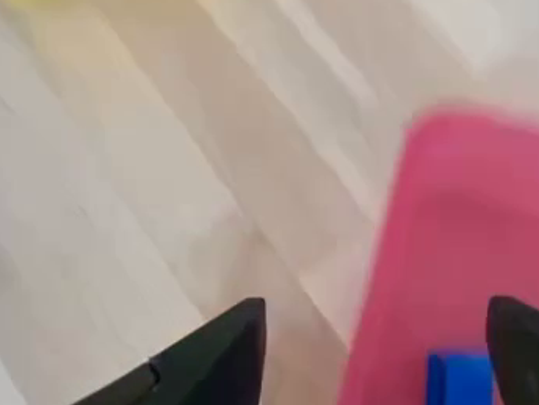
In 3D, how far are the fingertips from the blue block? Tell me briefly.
The blue block lies roughly 84 mm from the fingertips.
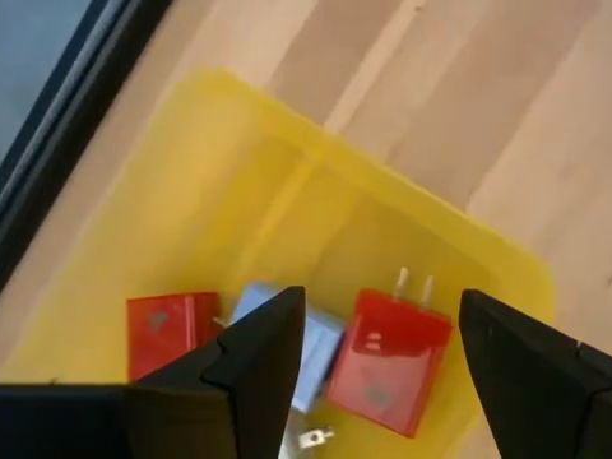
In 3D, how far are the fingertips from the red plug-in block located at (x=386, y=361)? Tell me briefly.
The red plug-in block located at (x=386, y=361) lies roughly 86 mm from the fingertips.
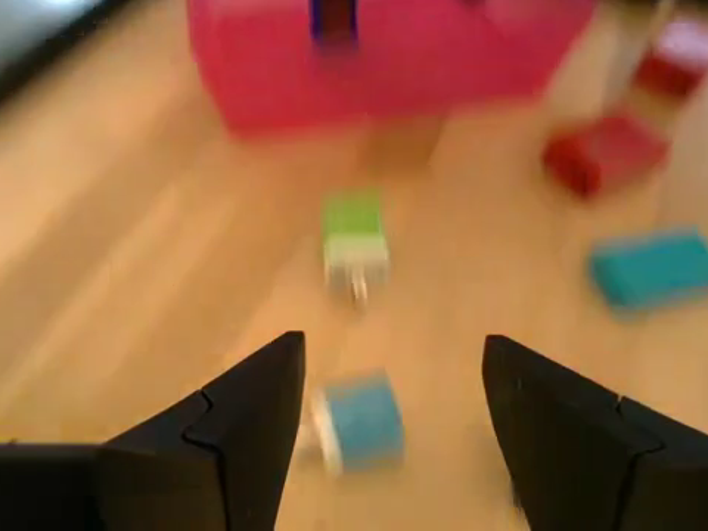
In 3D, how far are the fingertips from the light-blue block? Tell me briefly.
The light-blue block lies roughly 94 mm from the fingertips.
